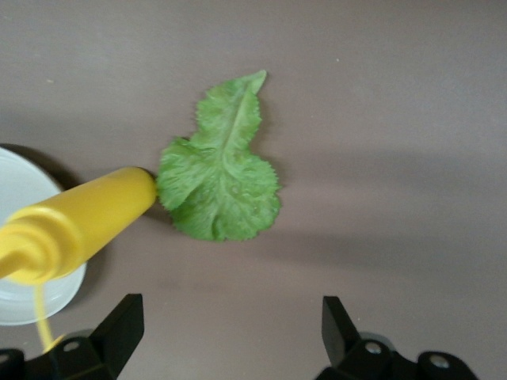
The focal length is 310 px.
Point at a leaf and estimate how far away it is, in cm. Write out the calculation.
Position in the image: (217, 188)
Endpoints: (207, 92), (224, 239)
Apparent size = √((224 - 207)² + (239 - 92)²) = 148 px
True size ≈ 14.5 cm
Depth = focal length × true size / apparent size = 310 × 14.5 / 148 = 30.4 cm
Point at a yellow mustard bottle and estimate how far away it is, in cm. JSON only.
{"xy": [50, 237], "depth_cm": 16.5}
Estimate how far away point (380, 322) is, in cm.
33.9
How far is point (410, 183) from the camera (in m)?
0.299
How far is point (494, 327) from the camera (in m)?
0.335
